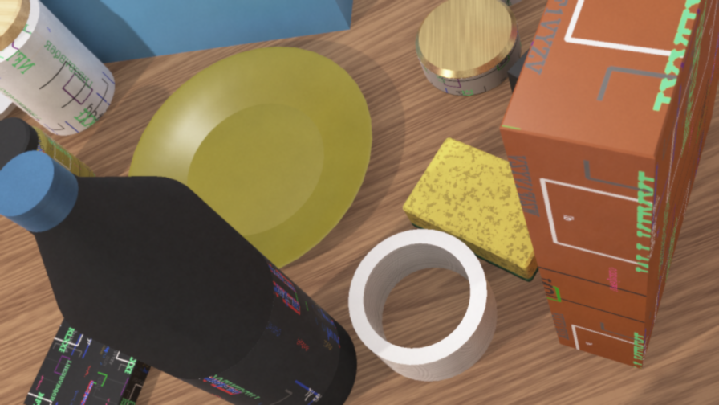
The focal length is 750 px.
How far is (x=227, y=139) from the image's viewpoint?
0.688 m

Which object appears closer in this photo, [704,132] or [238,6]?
[704,132]

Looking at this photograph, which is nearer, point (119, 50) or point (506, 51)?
point (506, 51)

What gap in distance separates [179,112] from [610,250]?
0.473 m

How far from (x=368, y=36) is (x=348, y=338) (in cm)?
28.8

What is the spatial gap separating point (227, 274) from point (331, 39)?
382 mm

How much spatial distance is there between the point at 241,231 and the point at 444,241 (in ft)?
0.638

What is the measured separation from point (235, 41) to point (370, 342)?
1.185 ft

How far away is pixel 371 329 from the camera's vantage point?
1.695 feet

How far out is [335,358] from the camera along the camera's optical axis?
517 mm

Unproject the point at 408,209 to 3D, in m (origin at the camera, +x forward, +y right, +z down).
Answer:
(0.567, 0.037, 0.005)

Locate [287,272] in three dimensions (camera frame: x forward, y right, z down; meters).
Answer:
(0.612, -0.058, 0.056)

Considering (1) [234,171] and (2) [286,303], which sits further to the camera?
(1) [234,171]

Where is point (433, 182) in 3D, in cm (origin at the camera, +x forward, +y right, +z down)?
(57.0, 5.6, -1.5)

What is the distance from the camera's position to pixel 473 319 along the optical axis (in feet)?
1.633

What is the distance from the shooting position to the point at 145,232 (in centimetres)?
33.9

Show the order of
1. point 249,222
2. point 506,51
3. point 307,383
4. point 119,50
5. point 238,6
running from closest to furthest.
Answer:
point 307,383
point 506,51
point 249,222
point 238,6
point 119,50

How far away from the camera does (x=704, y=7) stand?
28.7cm

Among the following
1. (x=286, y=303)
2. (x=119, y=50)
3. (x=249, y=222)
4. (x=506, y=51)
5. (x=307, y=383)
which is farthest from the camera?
(x=119, y=50)

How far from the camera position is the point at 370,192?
24.46 inches

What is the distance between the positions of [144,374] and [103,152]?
0.239 meters

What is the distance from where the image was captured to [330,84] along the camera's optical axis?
2.172 ft

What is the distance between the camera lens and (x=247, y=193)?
654 millimetres
